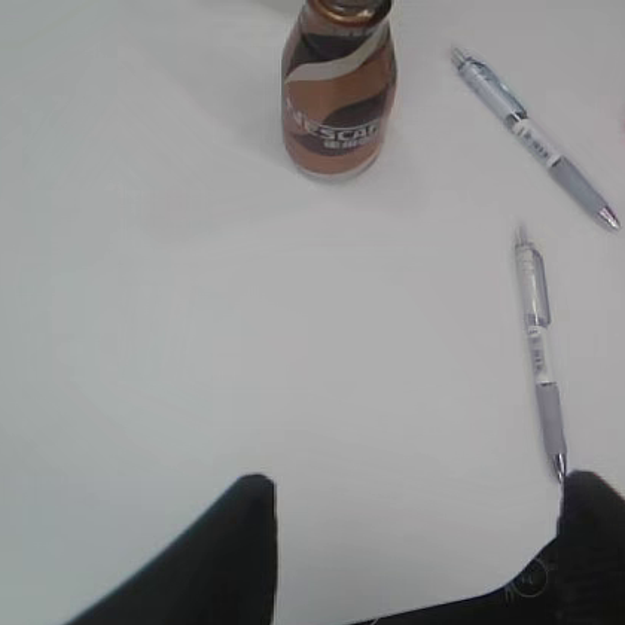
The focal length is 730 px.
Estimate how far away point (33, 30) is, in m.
0.419
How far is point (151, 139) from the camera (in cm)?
41.4
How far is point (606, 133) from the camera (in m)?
0.461
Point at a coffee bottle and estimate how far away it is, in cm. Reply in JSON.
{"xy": [338, 66], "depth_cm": 32.2}
